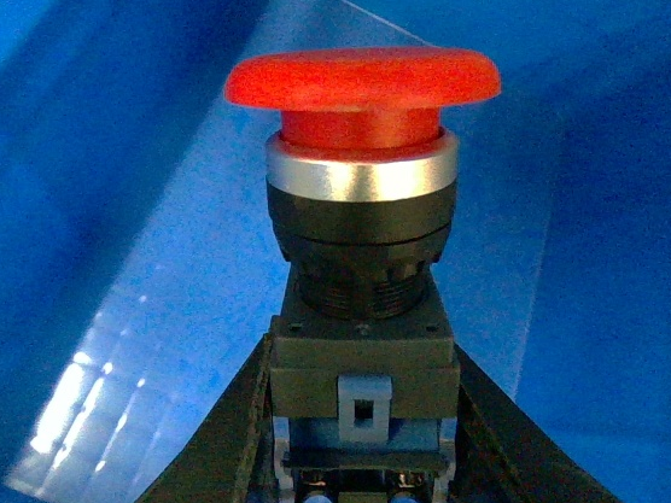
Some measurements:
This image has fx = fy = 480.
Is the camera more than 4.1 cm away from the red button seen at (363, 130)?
Yes.
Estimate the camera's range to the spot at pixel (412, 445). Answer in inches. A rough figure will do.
I'd estimate 3 in.
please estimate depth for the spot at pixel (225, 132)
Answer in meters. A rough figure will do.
It's about 0.32 m away.
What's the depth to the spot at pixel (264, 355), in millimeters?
87 mm or so.
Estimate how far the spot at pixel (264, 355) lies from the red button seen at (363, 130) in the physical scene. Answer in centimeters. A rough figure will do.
I'd say 4 cm.
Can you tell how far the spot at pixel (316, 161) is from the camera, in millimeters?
The camera is 69 mm from the spot at pixel (316, 161).
